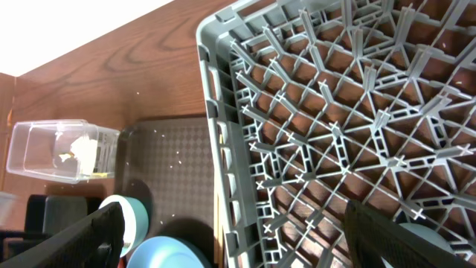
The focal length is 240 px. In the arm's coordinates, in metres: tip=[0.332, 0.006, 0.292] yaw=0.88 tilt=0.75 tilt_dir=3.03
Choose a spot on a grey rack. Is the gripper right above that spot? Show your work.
Grey rack: pixel (338, 77)
Where the gripper would land: (327, 188)
Error right in the picture ≈ 0.024 m
Error up in the picture ≈ 0.164 m
Picture right, in the arm's axes = (cos(yaw), sin(yaw)) = (cos(0.88), sin(0.88)) = (0.637, 0.771)
Picture up, in the arm's axes = (-sin(yaw), cos(yaw)) = (-0.771, 0.637)
Move = error right * picture right + error up * picture up = 0.024 * (0.637, 0.771) + 0.164 * (-0.771, 0.637) = (-0.111, 0.123) m
New position = tip + move = (0.332, 0.006) + (-0.111, 0.123) = (0.221, 0.129) m
Length of the move = sqrt((-0.111)^2 + 0.123^2) = 0.166 m
Lined up (within 0.02 m)? 0.166 >= 0.02, so no
